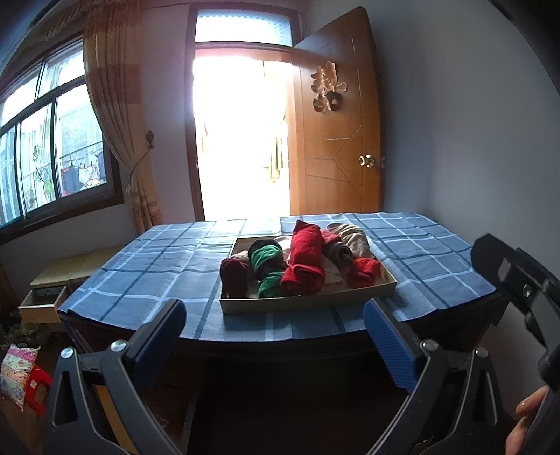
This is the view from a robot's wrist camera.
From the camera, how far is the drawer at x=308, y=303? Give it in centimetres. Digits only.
33.2
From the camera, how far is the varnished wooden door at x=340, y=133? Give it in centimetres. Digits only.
107.5
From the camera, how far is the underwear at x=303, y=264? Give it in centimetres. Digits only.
34.4
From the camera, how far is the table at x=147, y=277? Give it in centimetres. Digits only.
44.4
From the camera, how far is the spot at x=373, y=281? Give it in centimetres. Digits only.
35.7
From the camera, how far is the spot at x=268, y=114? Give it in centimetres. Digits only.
266.5
